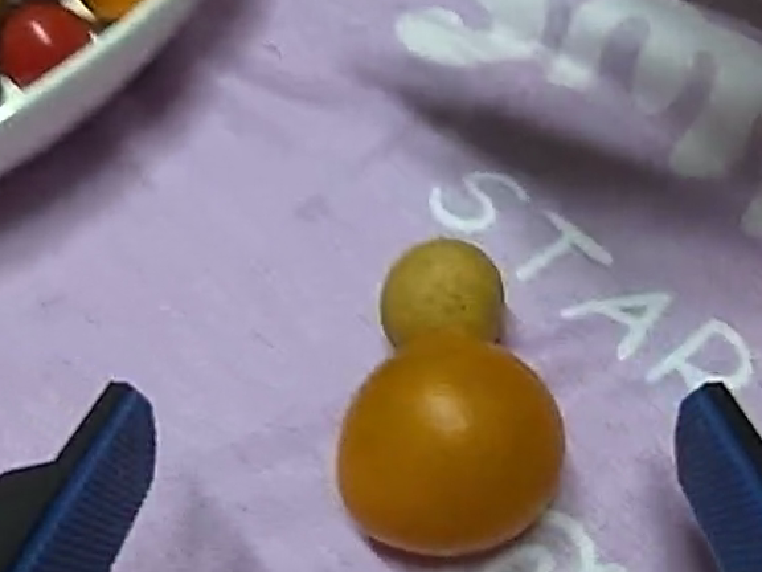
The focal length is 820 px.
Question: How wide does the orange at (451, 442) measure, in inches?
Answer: 1.4 inches

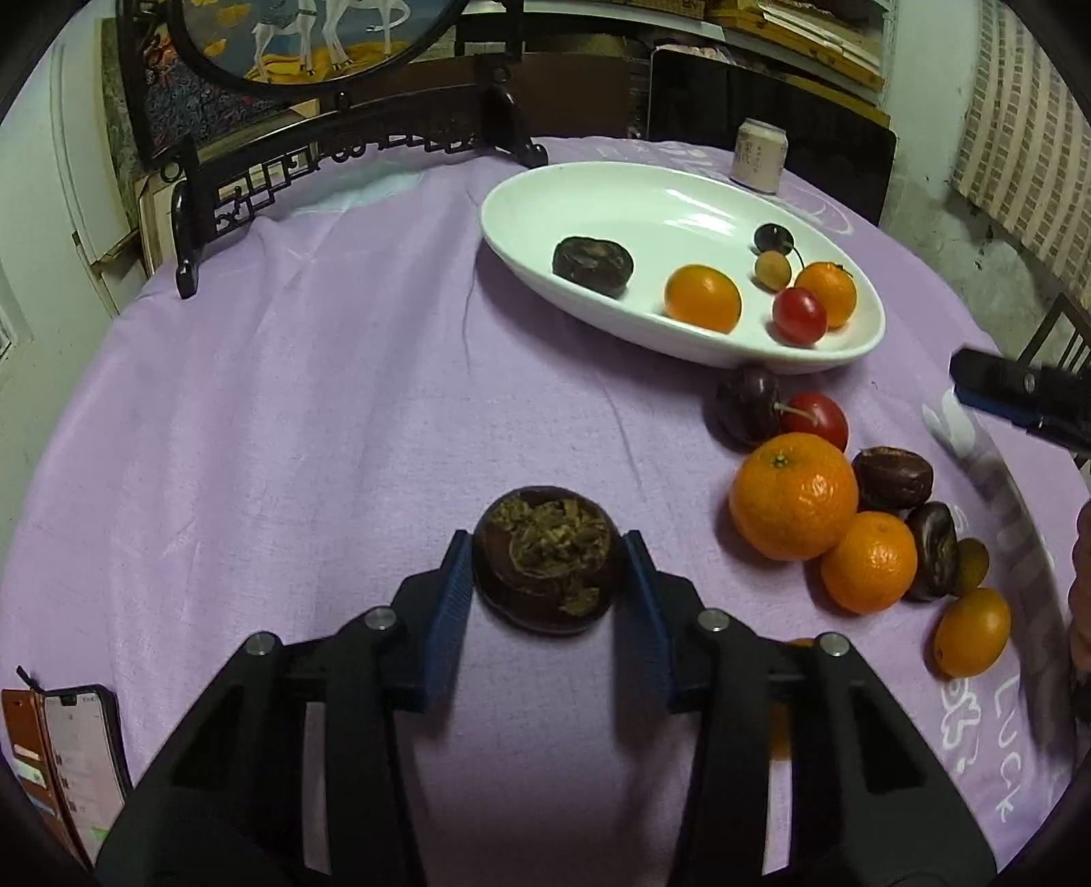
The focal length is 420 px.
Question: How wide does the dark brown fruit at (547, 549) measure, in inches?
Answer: 1.6 inches

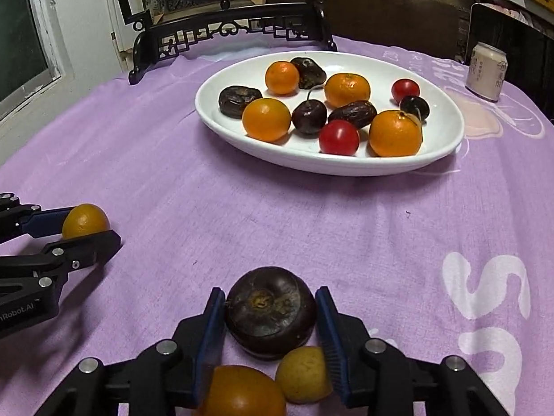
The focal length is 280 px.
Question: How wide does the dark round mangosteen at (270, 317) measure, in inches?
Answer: 1.5 inches

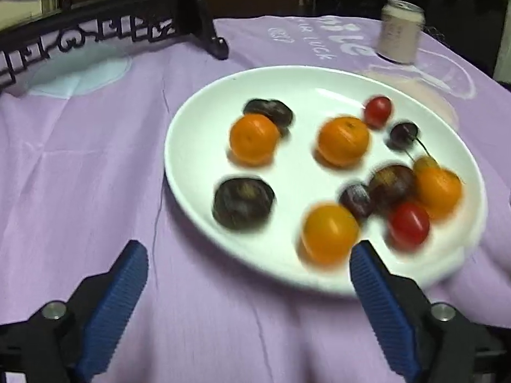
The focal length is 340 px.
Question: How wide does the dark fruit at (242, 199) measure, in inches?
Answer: 1.5 inches

